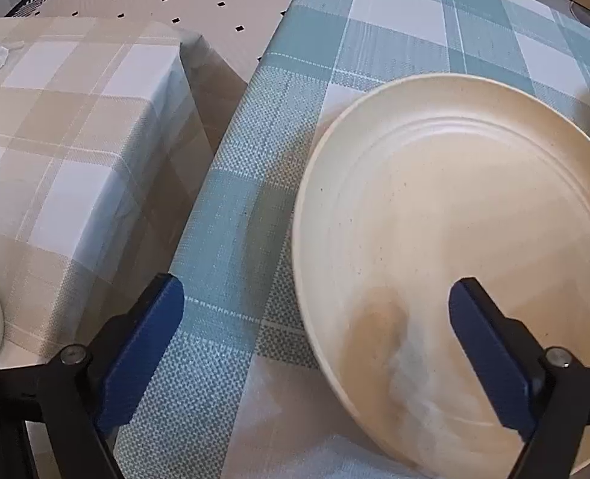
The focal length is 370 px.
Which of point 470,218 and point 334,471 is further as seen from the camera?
point 470,218

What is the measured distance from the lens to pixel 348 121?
15.7cm

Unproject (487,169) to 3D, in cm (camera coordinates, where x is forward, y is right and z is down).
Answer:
(17.9, 10.5, -3.5)

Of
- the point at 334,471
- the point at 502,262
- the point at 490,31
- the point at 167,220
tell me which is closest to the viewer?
the point at 334,471

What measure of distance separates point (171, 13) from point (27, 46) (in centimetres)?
78.8

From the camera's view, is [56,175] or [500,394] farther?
[56,175]

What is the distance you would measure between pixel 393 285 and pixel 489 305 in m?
0.061

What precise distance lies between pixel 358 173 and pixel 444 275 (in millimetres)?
62

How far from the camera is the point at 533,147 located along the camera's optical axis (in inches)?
7.30

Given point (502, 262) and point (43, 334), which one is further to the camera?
point (43, 334)

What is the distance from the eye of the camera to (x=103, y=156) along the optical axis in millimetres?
262

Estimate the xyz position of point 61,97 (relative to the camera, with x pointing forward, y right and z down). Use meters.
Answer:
(0.282, -0.228, -0.124)

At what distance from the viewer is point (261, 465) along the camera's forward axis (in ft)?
0.382

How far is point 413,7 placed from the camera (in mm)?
245

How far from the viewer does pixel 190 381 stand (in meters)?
0.127

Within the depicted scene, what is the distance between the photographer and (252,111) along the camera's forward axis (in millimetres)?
181

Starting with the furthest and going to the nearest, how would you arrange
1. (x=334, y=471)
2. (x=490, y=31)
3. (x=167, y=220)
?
(x=167, y=220)
(x=490, y=31)
(x=334, y=471)

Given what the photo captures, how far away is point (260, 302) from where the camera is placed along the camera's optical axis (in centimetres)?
14.2

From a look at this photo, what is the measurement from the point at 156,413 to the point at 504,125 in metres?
0.227

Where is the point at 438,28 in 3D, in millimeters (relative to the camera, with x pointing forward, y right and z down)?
(236, 112, -161)

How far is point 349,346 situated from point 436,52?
20.6 centimetres

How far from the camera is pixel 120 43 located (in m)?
0.319

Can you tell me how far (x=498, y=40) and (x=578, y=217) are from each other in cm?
17.1
